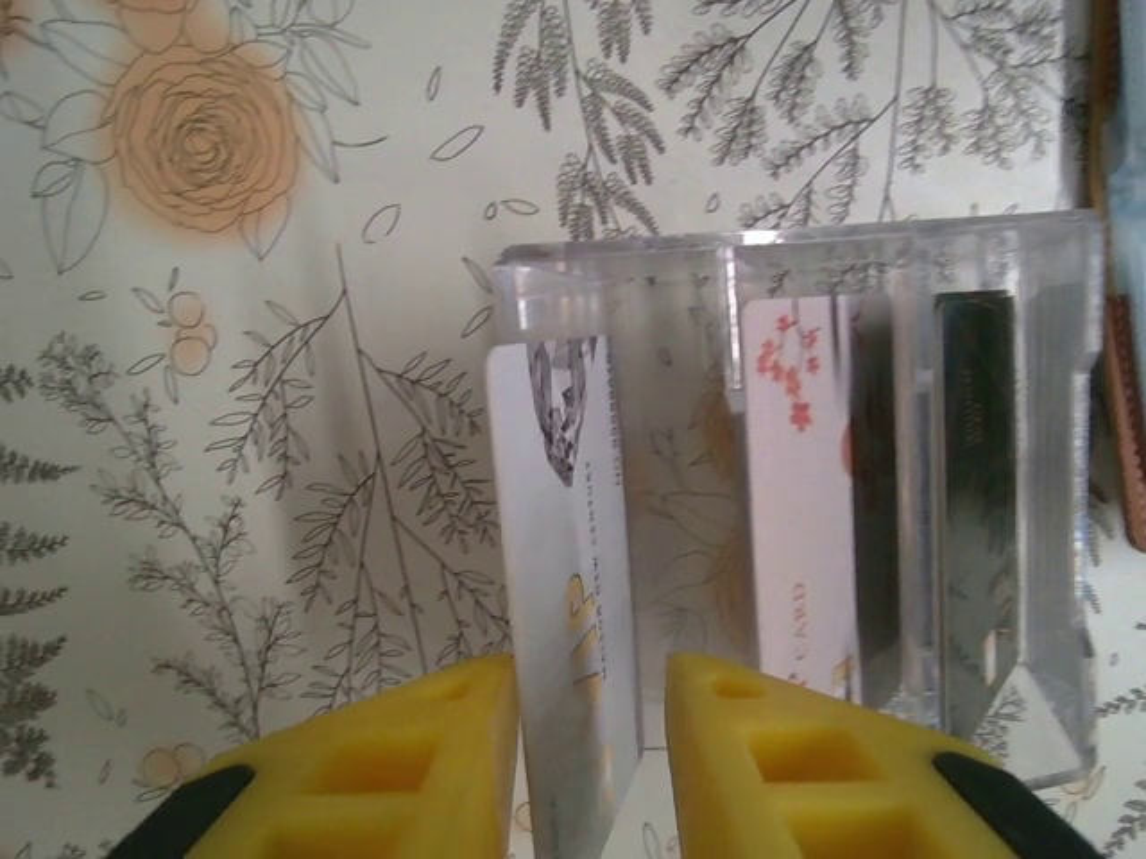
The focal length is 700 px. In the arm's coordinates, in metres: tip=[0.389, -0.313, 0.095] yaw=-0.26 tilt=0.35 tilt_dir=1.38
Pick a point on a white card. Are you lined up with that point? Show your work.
White card: at (555, 537)
Where the gripper would land: (592, 683)
Gap right in the image ≈ -0.005 m
Gap up in the image ≈ 0.022 m
Image right, in the arm's axes = (cos(yaw), sin(yaw)) = (cos(-0.26), sin(-0.26)) = (0.966, -0.257)
Image up, in the arm's axes = (-sin(yaw), cos(yaw)) = (0.257, 0.966)
Move = gap right * image right + gap up * image up = -0.005 * (0.966, -0.257) + 0.022 * (0.257, 0.966) = (0.001, 0.023) m
Target = tip + move = (0.389, -0.313) + (0.001, 0.023) = (0.390, -0.290) m
Length of the move = sqrt(0.001^2 + 0.023^2) = 0.023 m
Lined up (within 0.02 m)? 0.023 >= 0.02, so no
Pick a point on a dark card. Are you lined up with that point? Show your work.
Dark card: at (974, 464)
Where the gripper would land: (592, 683)
Gap right in the image ≈ 0.071 m
Gap up in the image ≈ 0.023 m
Image right, in the arm's axes = (cos(yaw), sin(yaw)) = (cos(-0.26), sin(-0.26)) = (0.966, -0.257)
Image up, in the arm's axes = (-sin(yaw), cos(yaw)) = (0.257, 0.966)
Move = gap right * image right + gap up * image up = 0.071 * (0.966, -0.257) + 0.023 * (0.257, 0.966) = (0.074, 0.004) m
Target = tip + move = (0.389, -0.313) + (0.074, 0.004) = (0.463, -0.309) m
Length of the move = sqrt(0.074^2 + 0.004^2) = 0.074 m
Lined up (within 0.02 m)? 0.074 >= 0.02, so no
